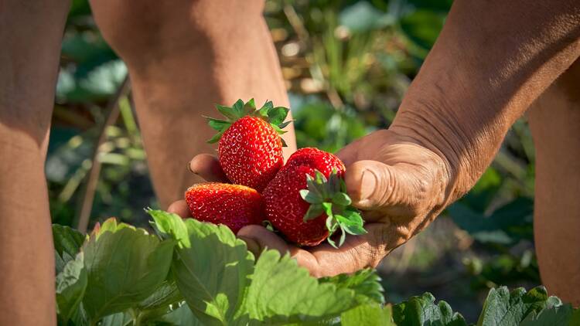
I'm wondering whether the ripe strawberry at <311, 199> is less wide than 0.9 inches. Return a boolean. false
Check which of the strawberry leaf at <293, 293> and the green calyx at <249, 111> is farther from the camera. the green calyx
Could you estimate how far the ripe strawberry at <311, 199> is from the camera, in inches? 23.3 inches
So how long's the green calyx at <249, 111>, in inches? 1.7 inches
In three-dimensional space, how far apart are the strawberry leaf at <293, 293> and the green calyx at <249, 111>, in inches? 6.7 inches
